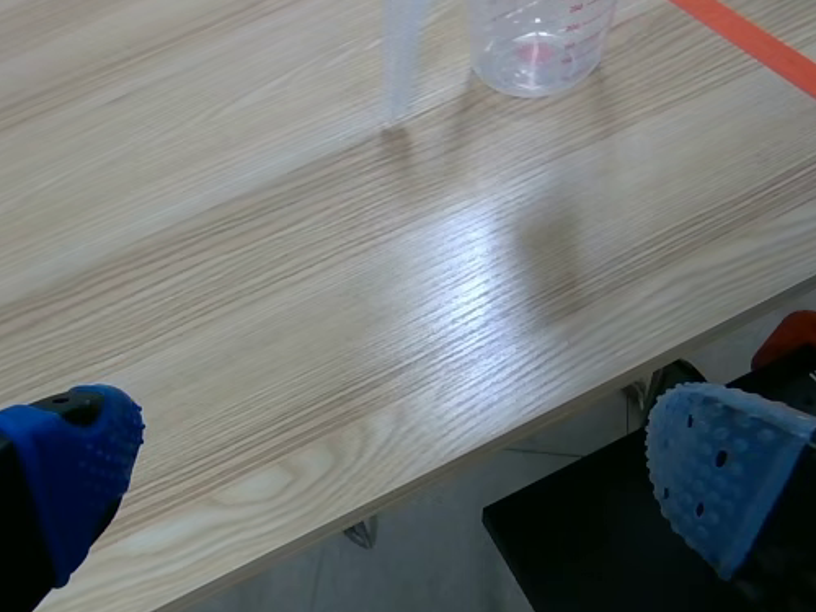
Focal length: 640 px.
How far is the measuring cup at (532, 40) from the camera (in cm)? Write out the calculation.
True size ≈ 7.0 cm
Endpoints: (472, 40), (604, 40)
Size in the image = 604 - 472 = 132 px
Distance from the camera = focal length · true size / size in the image = 640 · 7.0 / 132 = 33.9 cm
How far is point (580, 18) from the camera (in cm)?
31.9
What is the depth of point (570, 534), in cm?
47.0
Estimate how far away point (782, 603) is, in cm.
8.3
